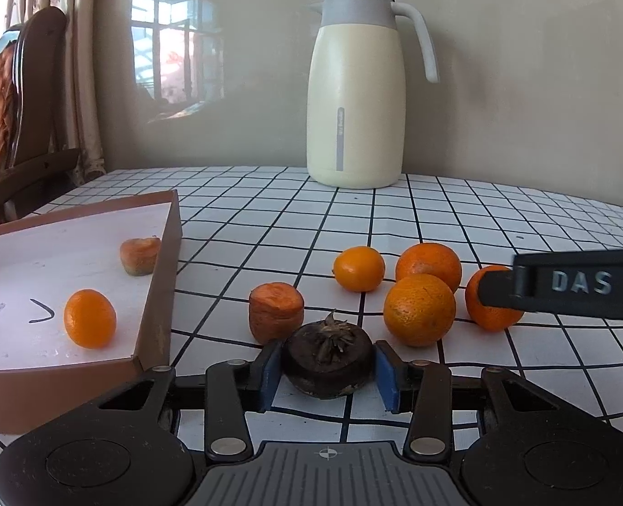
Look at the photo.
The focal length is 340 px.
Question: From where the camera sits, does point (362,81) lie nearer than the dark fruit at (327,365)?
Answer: No.

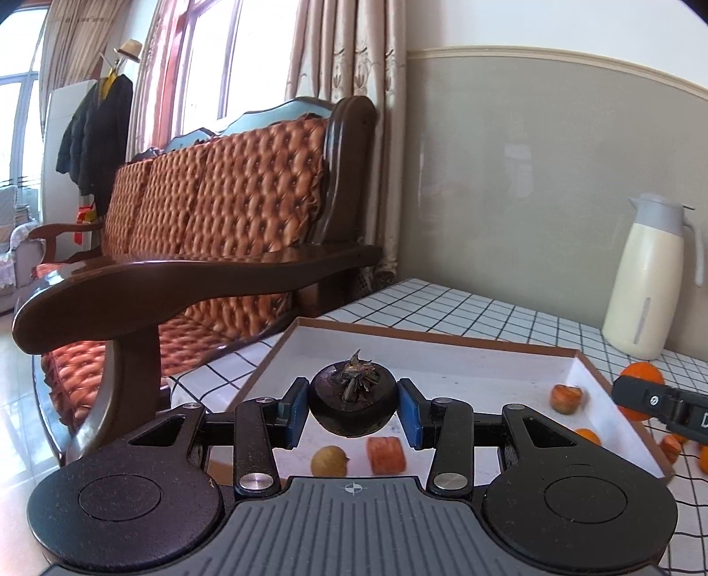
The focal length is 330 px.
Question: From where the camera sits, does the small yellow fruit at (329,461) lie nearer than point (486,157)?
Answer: Yes.

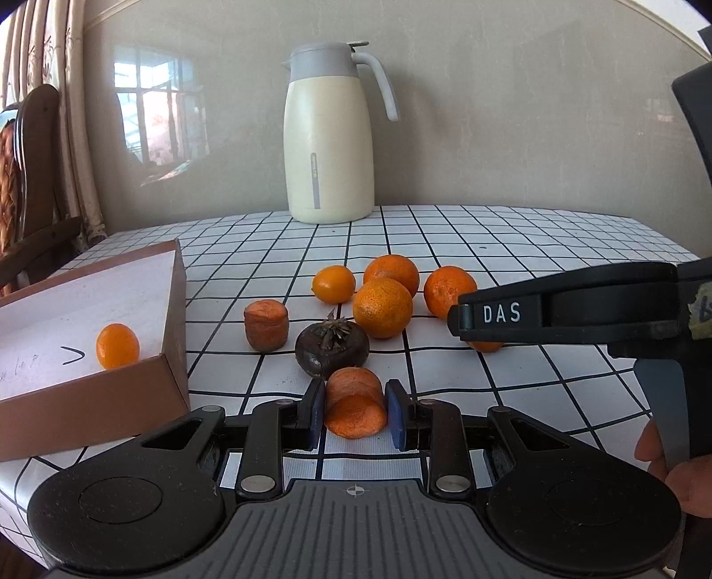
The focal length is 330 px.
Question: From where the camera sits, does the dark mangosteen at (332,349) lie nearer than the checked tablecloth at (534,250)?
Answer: Yes.

